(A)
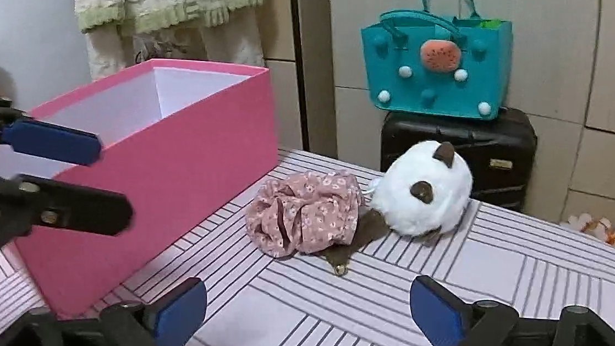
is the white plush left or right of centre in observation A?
right

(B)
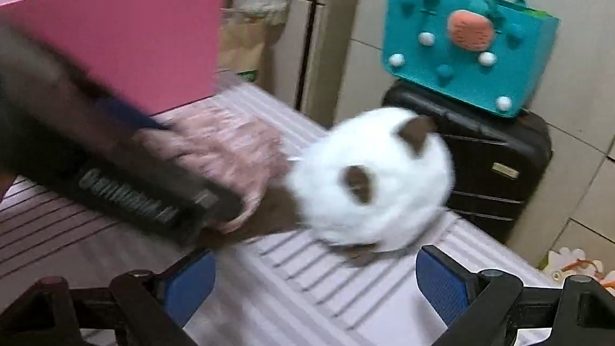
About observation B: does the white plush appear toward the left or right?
right

